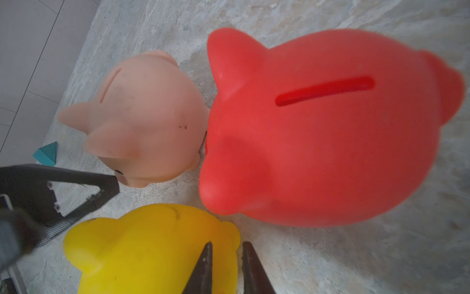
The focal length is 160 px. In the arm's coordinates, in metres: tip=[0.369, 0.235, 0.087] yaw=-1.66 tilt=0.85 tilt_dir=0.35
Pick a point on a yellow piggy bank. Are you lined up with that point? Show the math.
Yellow piggy bank: at (136, 253)
Spot straight below the gripper: (261, 233)
Offset right in the picture ≈ -0.053 m
Offset up in the picture ≈ -0.004 m
Picture right, in the arm's axes = (cos(yaw), sin(yaw)) = (cos(-1.66), sin(-1.66)) = (-0.089, -0.996)
Picture up, in the arm's axes = (-sin(yaw), cos(yaw)) = (0.996, -0.089)
Move = offset right × picture right + offset up × picture up = -0.053 × (-0.089, -0.996) + (-0.004) × (0.996, -0.089) = (0.001, 0.053) m
Goal = tip + move = (0.369, 0.235) + (0.001, 0.053) = (0.370, 0.288) m
Length of the move = √(0.001² + 0.053²) = 0.053 m
Lined up (within 0.02 m)? 0.053 ≥ 0.02, so no
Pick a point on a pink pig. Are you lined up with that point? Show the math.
Pink pig: at (142, 120)
Spot straight below the gripper: (261, 233)
Offset right in the picture ≈ -0.066 m
Offset up in the picture ≈ 0.081 m
Picture right, in the arm's axes = (cos(yaw), sin(yaw)) = (cos(-1.66), sin(-1.66)) = (-0.089, -0.996)
Picture up, in the arm's axes = (-sin(yaw), cos(yaw)) = (0.996, -0.089)
Move = offset right × picture right + offset up × picture up = -0.066 × (-0.089, -0.996) + 0.081 × (0.996, -0.089) = (0.087, 0.059) m
Goal = tip + move = (0.369, 0.235) + (0.087, 0.059) = (0.456, 0.294) m
Length of the move = √(0.087² + 0.059²) = 0.105 m
Lined up (within 0.02 m)? 0.105 ≥ 0.02, so no
